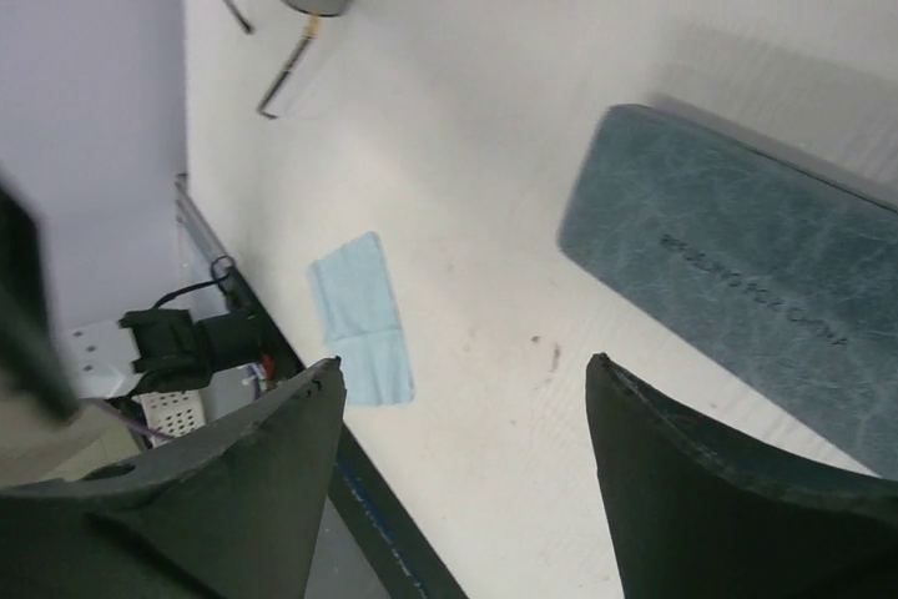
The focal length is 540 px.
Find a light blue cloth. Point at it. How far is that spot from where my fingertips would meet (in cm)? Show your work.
Where the fingertips would meet: at (453, 361), depth ≈ 14.9 cm
Light blue cloth: at (348, 273), depth ≈ 44.3 cm
Ahead = object depth - fingertip depth = 44.3 - 14.9 = 29.4 cm
Right of the fingertips ≈ -8.9 cm
Down from the fingertips ≈ -3.8 cm
Distance = √(ahead² + right² + down²) = √(29.4² + (-8.9)² + (-3.8)²) = 31.0 cm
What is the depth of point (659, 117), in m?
0.18
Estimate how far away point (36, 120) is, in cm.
65.7
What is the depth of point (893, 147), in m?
0.17
